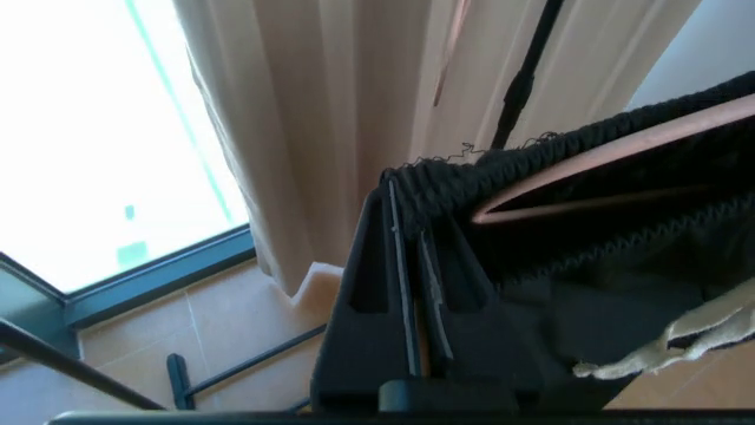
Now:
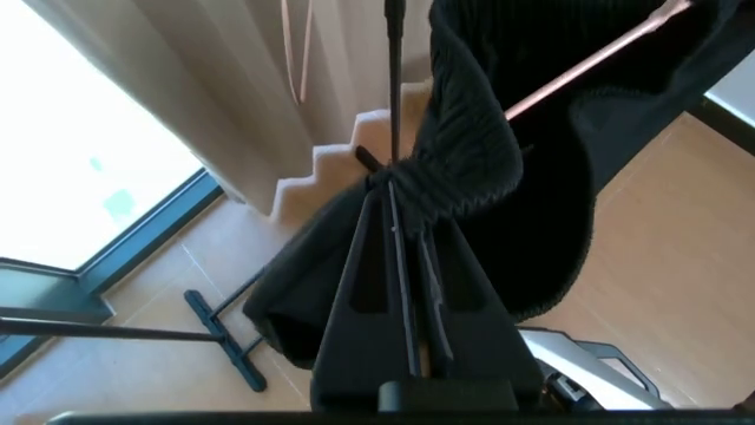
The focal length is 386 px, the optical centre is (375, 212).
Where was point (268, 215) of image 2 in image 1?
[291, 296]
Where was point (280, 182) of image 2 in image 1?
[314, 265]
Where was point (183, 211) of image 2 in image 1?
[204, 266]
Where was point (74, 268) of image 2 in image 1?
[66, 292]
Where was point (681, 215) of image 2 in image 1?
out of view
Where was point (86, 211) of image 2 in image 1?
[110, 234]
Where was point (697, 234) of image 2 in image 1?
out of view
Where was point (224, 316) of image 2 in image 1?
[202, 398]
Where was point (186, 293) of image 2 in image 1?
[171, 357]
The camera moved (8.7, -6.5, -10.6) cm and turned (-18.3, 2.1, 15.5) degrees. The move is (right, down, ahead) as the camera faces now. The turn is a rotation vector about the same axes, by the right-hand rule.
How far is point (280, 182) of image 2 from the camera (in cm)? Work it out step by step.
In image 1: (314, 265)
Lens distortion: small
With the camera's turn undone = (314, 265) rotated by (18.3, -2.1, -15.5) degrees = (299, 159)
Disparity in y = 159 - 182 = -23 px
Pixels from centre = 159 - 212 = -53 px
Depth = (focal length × move down - pixels from centre × move ahead) / disparity = (386 × (-6.5) - (-53) × (-10.6)) / (-23) = (-2509 - 561.8) / (-23) = -3070.8 / (-23) = 133.5 cm
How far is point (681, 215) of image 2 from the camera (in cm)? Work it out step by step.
In image 1: out of view, so can't triangulate
Estimated depth ≈ 121.9 cm
